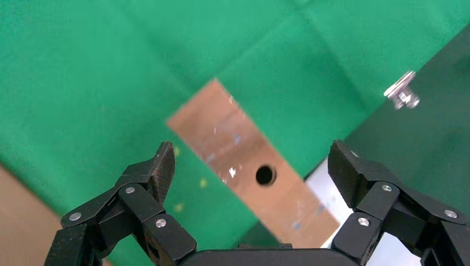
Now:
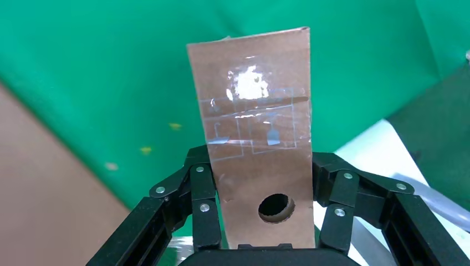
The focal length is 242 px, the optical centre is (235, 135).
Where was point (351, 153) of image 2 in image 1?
[318, 182]
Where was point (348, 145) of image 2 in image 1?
[314, 175]
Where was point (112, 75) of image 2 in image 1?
[94, 135]
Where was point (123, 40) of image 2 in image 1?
[104, 105]
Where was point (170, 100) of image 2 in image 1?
[148, 152]
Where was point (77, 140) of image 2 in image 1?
[62, 198]
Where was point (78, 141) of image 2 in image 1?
[63, 198]
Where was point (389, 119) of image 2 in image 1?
hidden
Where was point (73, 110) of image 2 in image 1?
[58, 170]
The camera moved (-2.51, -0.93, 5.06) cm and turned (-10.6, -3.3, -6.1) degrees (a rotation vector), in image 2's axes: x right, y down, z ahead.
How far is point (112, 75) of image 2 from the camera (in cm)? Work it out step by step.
Match in image 1: (94, 135)
Lens distortion: small
With the camera's turn undone = (94, 135) rotated by (10.6, 3.3, 6.1) degrees = (112, 76)
Disparity in y = 76 - 75 = 1 px, too small to triangulate
Estimated depth ≈ 33.9 cm
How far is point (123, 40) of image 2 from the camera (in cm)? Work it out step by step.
Match in image 1: (104, 105)
Lens distortion: small
With the camera's turn undone = (104, 105) rotated by (10.6, 3.3, 6.1) degrees = (122, 46)
Disparity in y = 46 - 40 = 6 px, too small to triangulate
Estimated depth ≈ 32.7 cm
